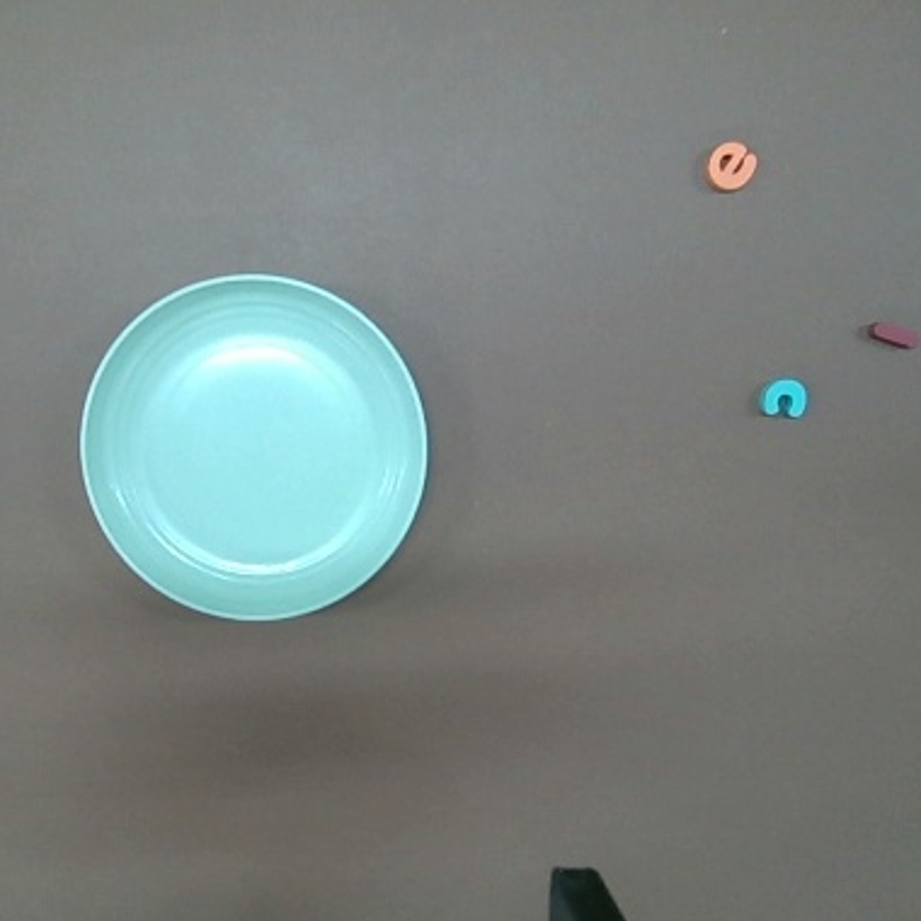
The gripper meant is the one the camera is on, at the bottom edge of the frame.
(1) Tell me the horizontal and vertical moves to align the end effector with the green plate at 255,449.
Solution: left: 1.4 inches / up: 3.0 inches
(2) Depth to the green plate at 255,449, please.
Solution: 21.7 inches
